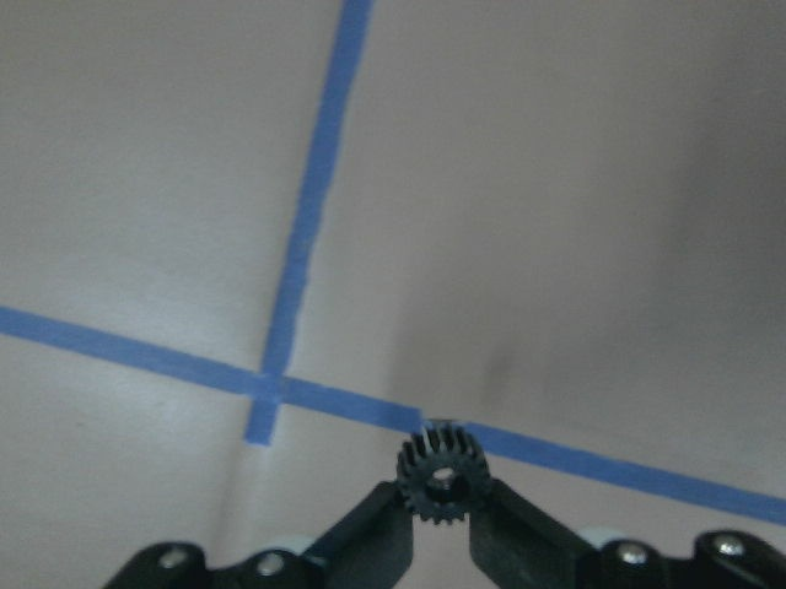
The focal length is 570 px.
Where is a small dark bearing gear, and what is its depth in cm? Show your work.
Position in the image: (443, 479)
Edges: (414, 434), (468, 512)
Span in pixels = sqrt((468 - 414)^2 + (512 - 434)^2) = 95 px
Actual span: about 2.1 cm
Depth = focal length * actual span / span in pixels = 570 * 2.1 / 95 = 12.6 cm
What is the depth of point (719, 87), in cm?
19.0
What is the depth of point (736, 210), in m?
0.20
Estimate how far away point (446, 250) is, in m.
0.20
